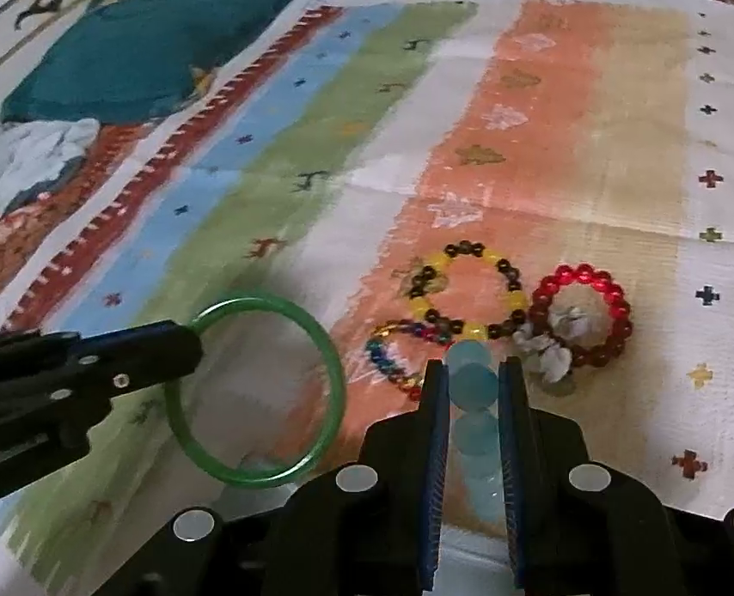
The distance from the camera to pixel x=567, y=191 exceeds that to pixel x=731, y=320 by 11.0 centimetres.
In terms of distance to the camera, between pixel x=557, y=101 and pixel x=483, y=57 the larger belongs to pixel x=483, y=57.
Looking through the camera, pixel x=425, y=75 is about 54.2 centimetres away.
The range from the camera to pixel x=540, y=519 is 7.3 centimetres.
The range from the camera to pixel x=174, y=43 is 66.8 centimetres.
